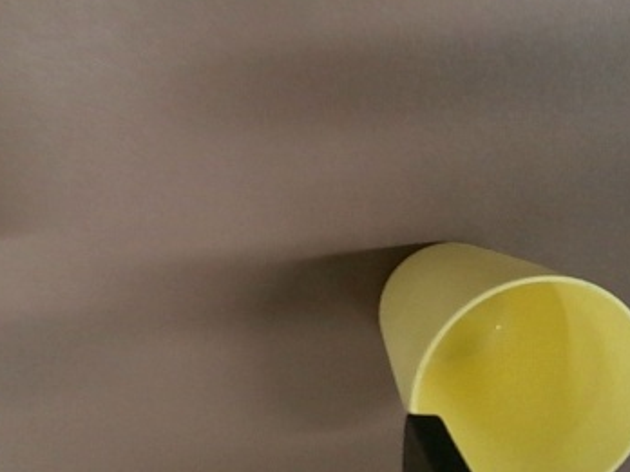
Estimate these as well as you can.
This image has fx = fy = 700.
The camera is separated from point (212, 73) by 262 millimetres.
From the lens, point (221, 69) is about 262 millimetres away.
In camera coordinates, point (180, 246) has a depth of 276 millimetres.
